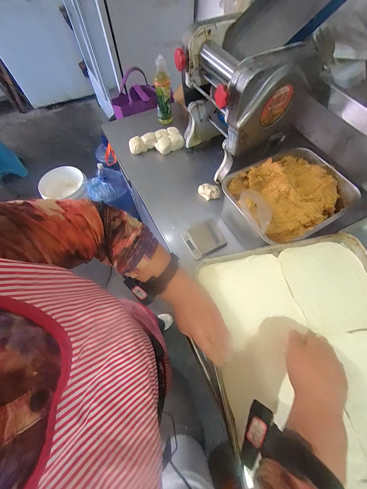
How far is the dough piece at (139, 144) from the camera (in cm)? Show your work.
Edges: (133, 136), (140, 154)
Real size ≈ 7.9 cm
Size in the image = √((140 − 133)² + (154 − 136)²) = 19 px
Focal length ≈ 180 px
Distance = focal length × real size ÷ size in the image = 180 × 7.9 ÷ 19 = 74.8 cm
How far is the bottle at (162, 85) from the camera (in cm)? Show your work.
Edges: (159, 54), (166, 124)
Real size ≈ 31.0 cm
Size in the image = √((166 − 159)² + (124 − 54)²) = 70 px
Distance = focal length × real size ÷ size in the image = 180 × 31.0 ÷ 70 = 79.7 cm
